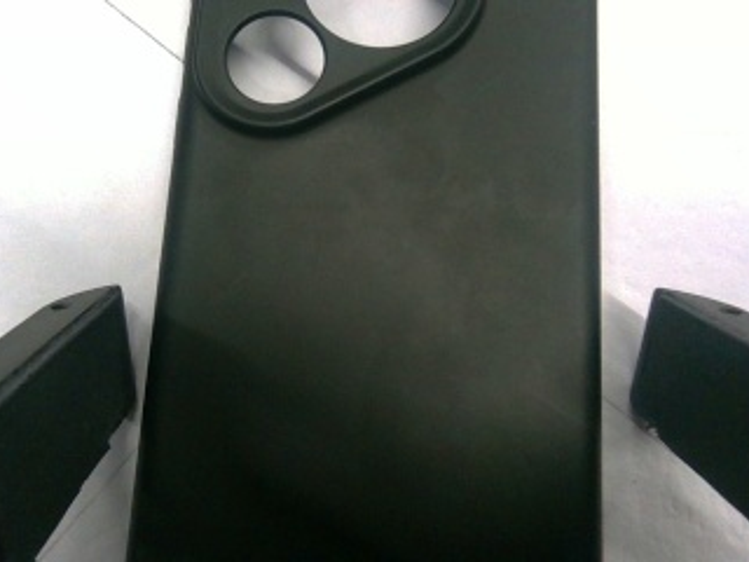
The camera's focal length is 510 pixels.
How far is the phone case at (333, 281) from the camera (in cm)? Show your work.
Physical span ≈ 7.7 cm
Edges: (160, 281), (598, 281)
Span in pixels = 598 − 160 = 438 px
Distance = focal length × physical span ÷ span in pixels = 510 × 7.7 ÷ 438 = 9.0 cm
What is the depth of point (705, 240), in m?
0.10
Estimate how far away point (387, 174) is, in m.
0.09
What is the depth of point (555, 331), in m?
0.09
